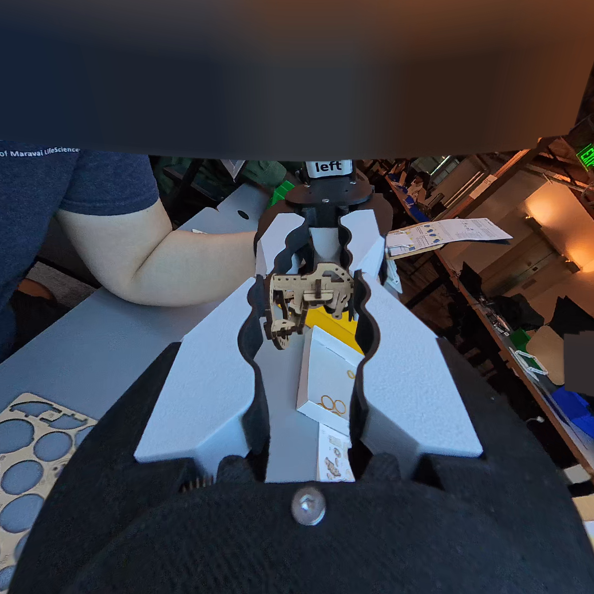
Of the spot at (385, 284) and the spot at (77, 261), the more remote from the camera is the spot at (385, 284).
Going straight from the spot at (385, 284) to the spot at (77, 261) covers 91.2cm.
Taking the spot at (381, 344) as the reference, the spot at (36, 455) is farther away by 17.4cm.
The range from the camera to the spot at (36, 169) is 24.6cm.
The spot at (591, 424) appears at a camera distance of 152.4cm.
